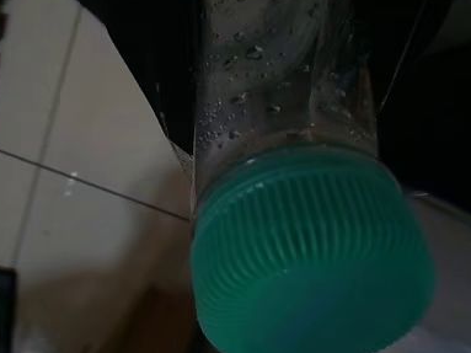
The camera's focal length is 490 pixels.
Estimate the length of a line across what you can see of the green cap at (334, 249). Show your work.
True span ≈ 2.9 cm
Endpoints: (193, 281), (418, 231)
Span in pixels = √((418 - 193)² + (281 - 231)²) = 230 px
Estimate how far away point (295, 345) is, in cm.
6.4
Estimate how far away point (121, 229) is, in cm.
72.6
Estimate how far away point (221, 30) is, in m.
0.069
